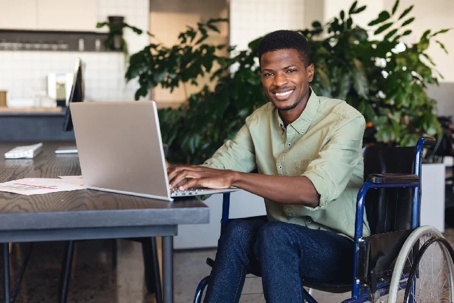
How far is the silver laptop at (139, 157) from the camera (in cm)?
119.5
